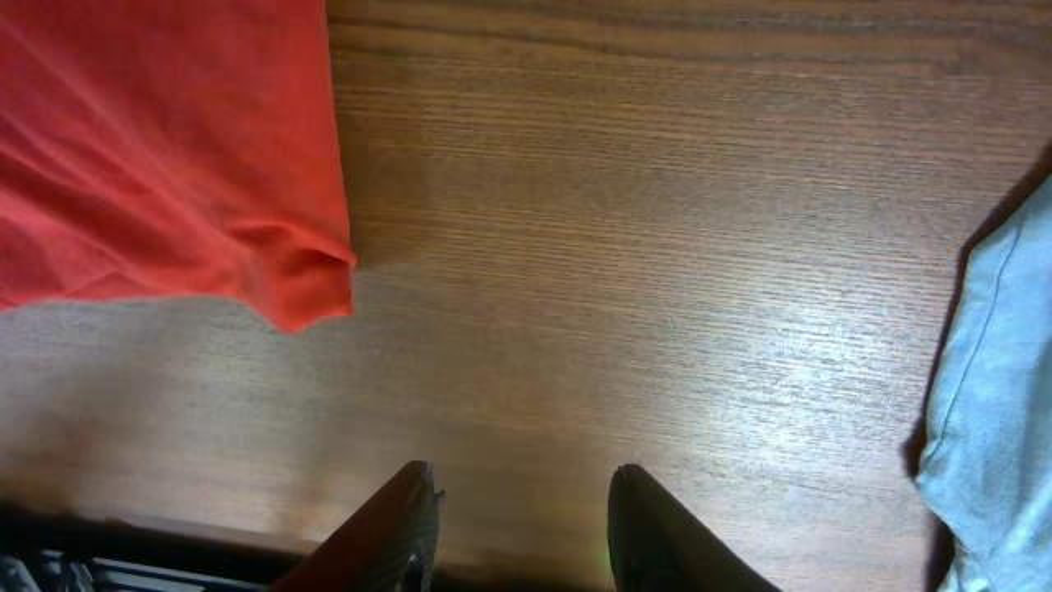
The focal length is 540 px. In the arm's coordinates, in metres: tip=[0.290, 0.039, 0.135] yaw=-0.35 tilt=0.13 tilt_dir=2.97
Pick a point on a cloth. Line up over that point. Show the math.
Cloth: at (983, 479)
Going straight down, the gripper lands at: (569, 227)
Gap right in the picture ≈ 0.188 m
Gap up in the picture ≈ -0.101 m
Picture right, in the arm's axes = (cos(yaw), sin(yaw)) = (cos(-0.35), sin(-0.35)) = (0.939, -0.343)
Picture up, in the arm's axes = (-sin(yaw), cos(yaw)) = (0.343, 0.939)
Move = gap right × picture right + gap up × picture up = 0.188 × (0.939, -0.343) + (-0.101) × (0.343, 0.939) = (0.142, -0.159) m
New position = tip + move = (0.290, 0.039) + (0.142, -0.159) = (0.432, -0.120) m
Length of the move = √(0.142² + (-0.159)²) = 0.213 m
Lined up before moving (within 0.02 m)? 0.213 ≥ 0.02, so no
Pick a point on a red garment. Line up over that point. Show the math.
Red garment: at (173, 180)
Going straight down, the gripper lands at: (569, 227)
Gap right in the picture ≈ -0.169 m
Gap up in the picture ≈ 0.018 m
Picture right, in the arm's axes = (cos(yaw), sin(yaw)) = (cos(-0.35), sin(-0.35)) = (0.939, -0.343)
Picture up, in the arm's axes = (-sin(yaw), cos(yaw)) = (0.343, 0.939)
Move = gap right × picture right + gap up × picture up = -0.169 × (0.939, -0.343) + 0.018 × (0.343, 0.939) = (-0.153, 0.075) m
New position = tip + move = (0.290, 0.039) + (-0.153, 0.075) = (0.137, 0.114) m
Length of the move = √((-0.153)² + 0.075²) = 0.170 m
Lined up before moving (within 0.02 m)? 0.170 ≥ 0.02, so no
